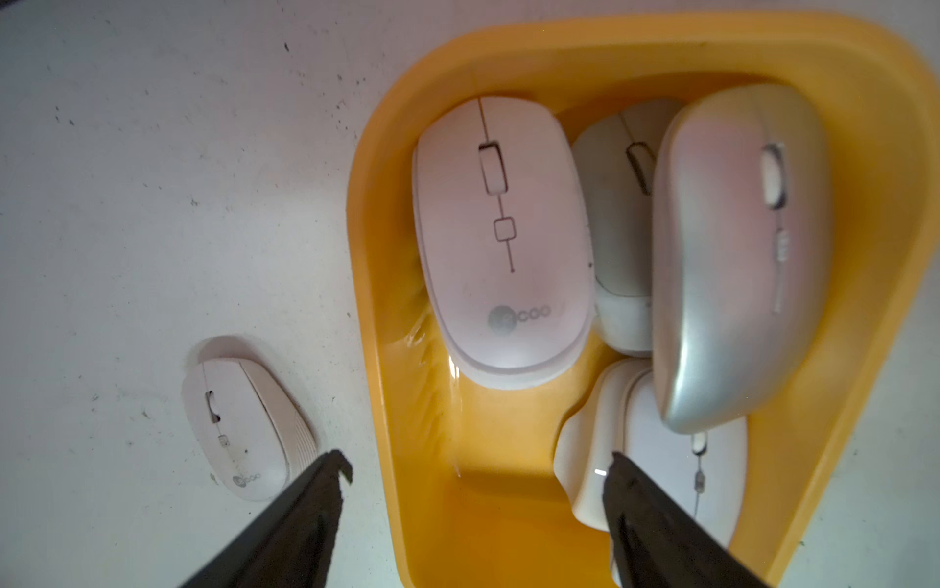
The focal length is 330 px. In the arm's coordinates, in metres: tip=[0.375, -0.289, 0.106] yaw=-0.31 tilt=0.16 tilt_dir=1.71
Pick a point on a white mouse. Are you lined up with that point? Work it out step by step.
White mouse: pixel (246, 421)
Where the gripper would land: (482, 331)
Offset right in the image ≈ -0.134 m
Offset up in the image ≈ -0.049 m
Image right, in the arm's axes = (cos(yaw), sin(yaw)) = (cos(-0.31), sin(-0.31)) = (0.952, -0.305)
Image up, in the arm's axes = (-sin(yaw), cos(yaw)) = (0.305, 0.952)
Move = offset right × image right + offset up × image up = -0.134 × (0.952, -0.305) + (-0.049) × (0.305, 0.952) = (-0.143, -0.006) m
Target = tip + move = (0.375, -0.289) + (-0.143, -0.006) = (0.232, -0.295) m
Length of the move = √((-0.143)² + (-0.006)²) = 0.143 m
Lined up (within 0.02 m)? 0.143 ≥ 0.02, so no
